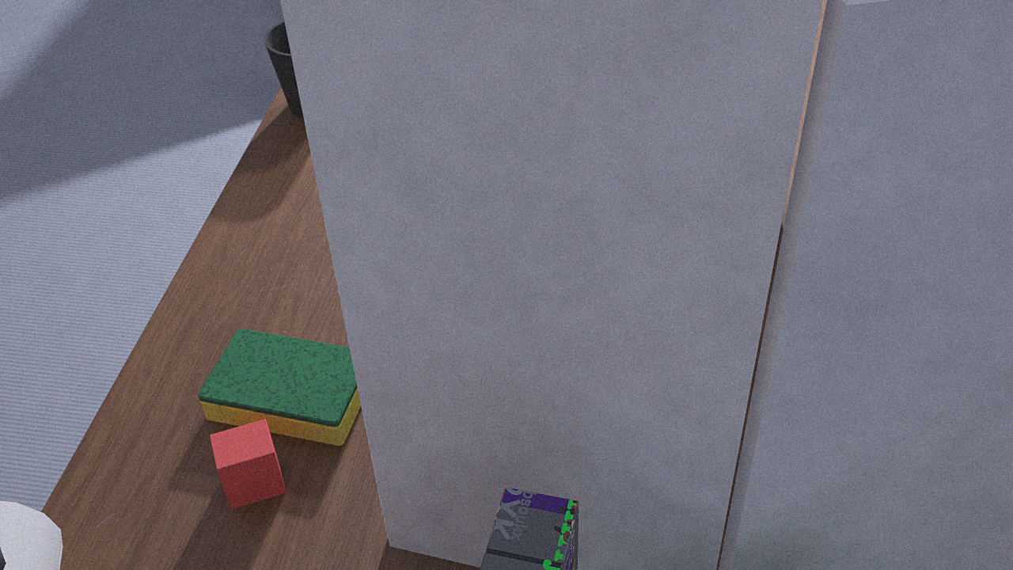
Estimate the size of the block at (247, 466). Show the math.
Actual size ~ 5.2 cm
Opposite edges: (236, 428), (257, 500)
Size in the image = sqrt((257 - 236)**2 + (500 - 428)**2) = 75 px
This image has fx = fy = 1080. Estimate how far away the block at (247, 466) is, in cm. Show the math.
Distance = focal length * actual size / size in the image = 1080 * 5.2 / 75 = 74.9 cm
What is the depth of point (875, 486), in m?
0.565
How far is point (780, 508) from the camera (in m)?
0.564
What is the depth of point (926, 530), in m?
0.605
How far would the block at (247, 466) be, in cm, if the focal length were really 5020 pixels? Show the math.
Distance = focal length * actual size / size in the image = 5020 * 5.2 / 75 = 348.1 cm
